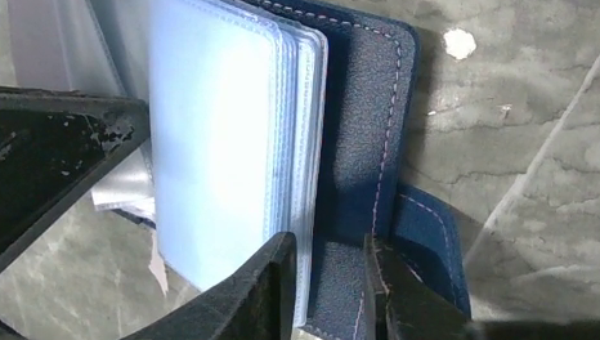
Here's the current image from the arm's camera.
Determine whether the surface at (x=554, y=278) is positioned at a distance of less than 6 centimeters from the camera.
No
